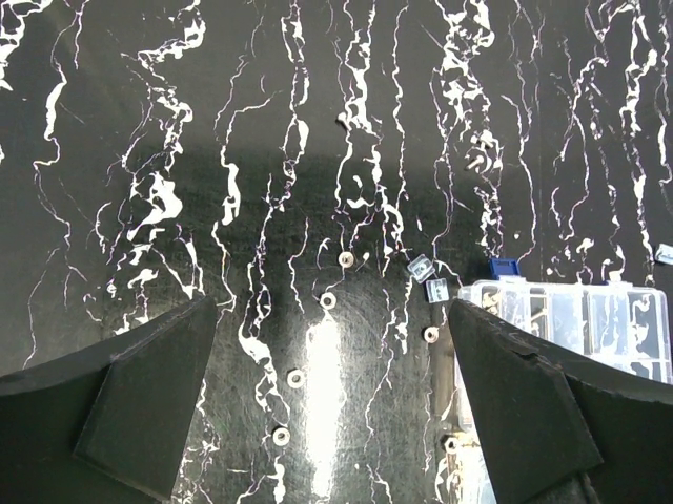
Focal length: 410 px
nearer item, pixel <396, 176> vs pixel <639, 396>: pixel <639, 396>
the organizer box located at <599, 320> camera depth (cm): 40.8
proximity winner pixel <80, 33> vs pixel <547, 416>: pixel <547, 416>
